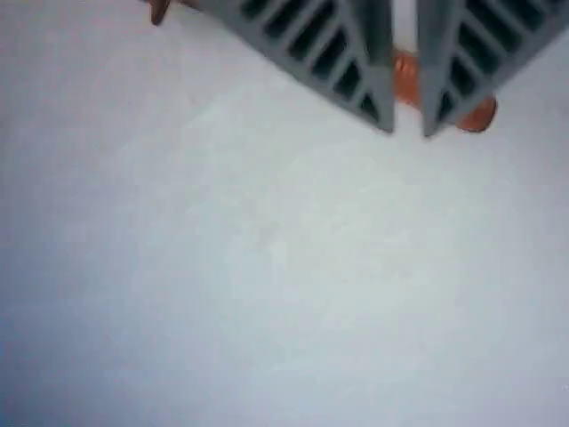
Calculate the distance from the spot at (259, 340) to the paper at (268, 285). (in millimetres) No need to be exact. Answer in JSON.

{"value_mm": 23}

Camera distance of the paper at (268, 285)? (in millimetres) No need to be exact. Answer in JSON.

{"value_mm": 174}

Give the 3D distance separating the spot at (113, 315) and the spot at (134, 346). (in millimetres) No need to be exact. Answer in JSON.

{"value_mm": 16}

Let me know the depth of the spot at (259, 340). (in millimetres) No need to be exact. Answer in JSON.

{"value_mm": 164}

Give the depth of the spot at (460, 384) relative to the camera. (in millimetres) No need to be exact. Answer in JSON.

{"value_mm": 158}

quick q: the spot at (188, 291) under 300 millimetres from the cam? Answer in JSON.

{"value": true}

